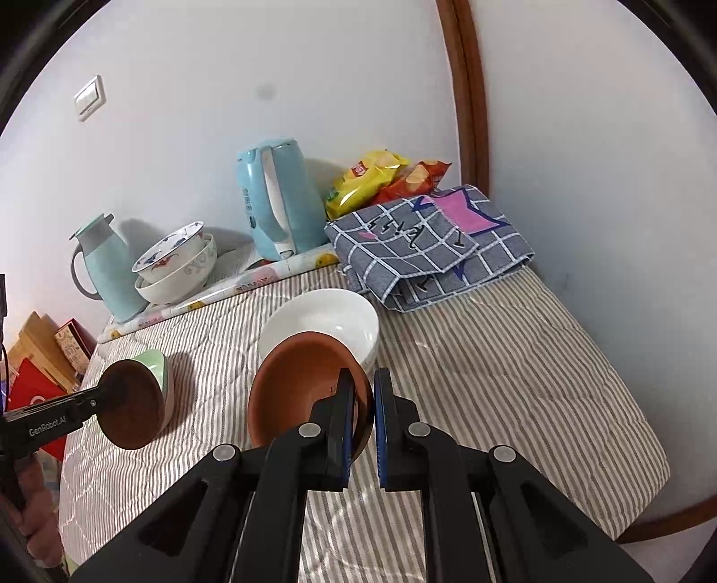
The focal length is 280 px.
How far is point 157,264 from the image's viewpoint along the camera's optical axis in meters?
0.375

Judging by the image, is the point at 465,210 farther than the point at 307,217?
No

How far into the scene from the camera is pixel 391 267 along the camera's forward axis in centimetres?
31.7

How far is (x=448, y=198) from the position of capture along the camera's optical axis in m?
0.407

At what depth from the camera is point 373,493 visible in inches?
7.79

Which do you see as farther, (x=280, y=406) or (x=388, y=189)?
(x=388, y=189)

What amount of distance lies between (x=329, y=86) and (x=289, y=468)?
0.592m

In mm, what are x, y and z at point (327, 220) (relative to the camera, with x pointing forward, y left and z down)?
(484, 66, -155)

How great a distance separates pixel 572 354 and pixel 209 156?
0.692 metres

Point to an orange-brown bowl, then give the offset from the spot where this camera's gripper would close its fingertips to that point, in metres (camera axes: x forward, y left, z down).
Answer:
[300,390], offset (0.005, 0.033, 0.007)

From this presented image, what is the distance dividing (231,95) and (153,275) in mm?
373

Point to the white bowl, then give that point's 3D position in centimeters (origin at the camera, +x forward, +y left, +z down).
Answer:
(321, 323), at (31.2, 4.8, 2.0)

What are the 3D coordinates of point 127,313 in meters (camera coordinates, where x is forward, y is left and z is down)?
(0.445, 0.525, 0.018)

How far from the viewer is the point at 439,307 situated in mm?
341

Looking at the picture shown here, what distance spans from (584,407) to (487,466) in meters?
0.246

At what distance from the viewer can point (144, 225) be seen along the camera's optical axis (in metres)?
0.473

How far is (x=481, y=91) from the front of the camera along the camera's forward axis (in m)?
0.411

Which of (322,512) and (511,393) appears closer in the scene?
(322,512)

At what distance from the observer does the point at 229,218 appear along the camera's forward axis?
0.536 metres
